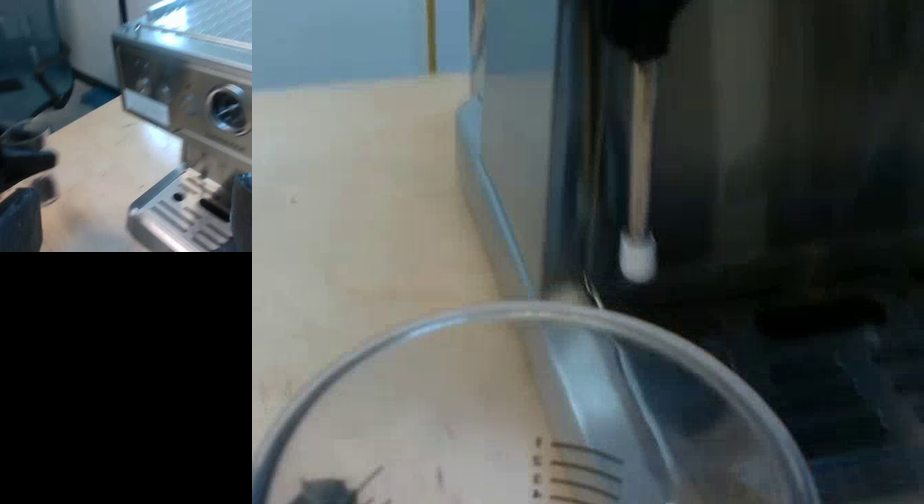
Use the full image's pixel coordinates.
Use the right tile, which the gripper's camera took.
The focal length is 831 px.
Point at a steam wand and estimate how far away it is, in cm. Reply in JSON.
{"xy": [639, 166], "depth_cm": 28.7}
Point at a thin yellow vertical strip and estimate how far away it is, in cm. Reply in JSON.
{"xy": [430, 36], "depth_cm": 99.9}
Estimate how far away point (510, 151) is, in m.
0.36
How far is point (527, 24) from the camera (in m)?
0.31
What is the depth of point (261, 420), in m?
0.37
